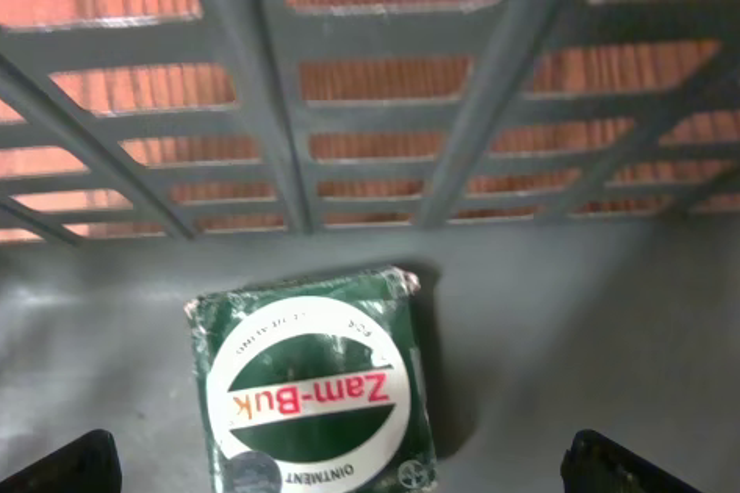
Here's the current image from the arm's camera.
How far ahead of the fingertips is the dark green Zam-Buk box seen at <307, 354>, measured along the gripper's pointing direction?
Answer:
About 48 millimetres.
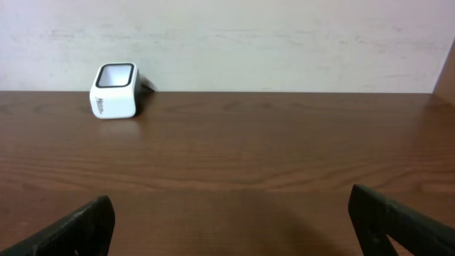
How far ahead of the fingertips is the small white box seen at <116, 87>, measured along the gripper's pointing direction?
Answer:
About 376 millimetres.
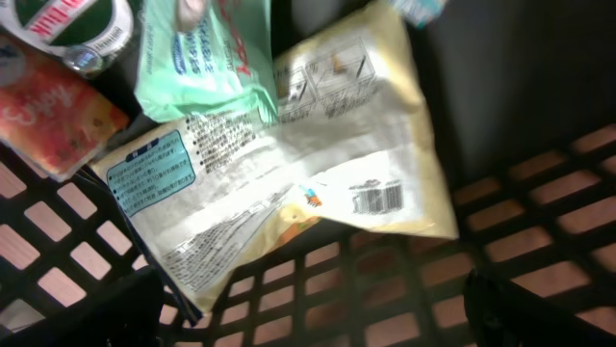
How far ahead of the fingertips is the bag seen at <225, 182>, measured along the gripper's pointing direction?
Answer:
About 77 millimetres.
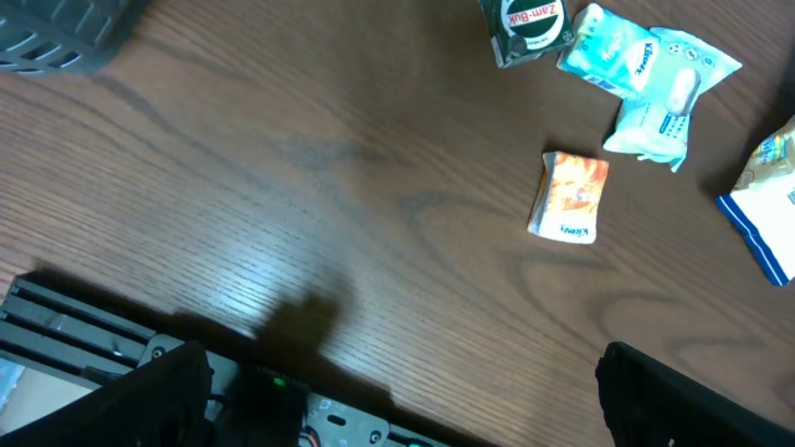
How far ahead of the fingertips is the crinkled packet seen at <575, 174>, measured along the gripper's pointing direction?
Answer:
About 248 millimetres.
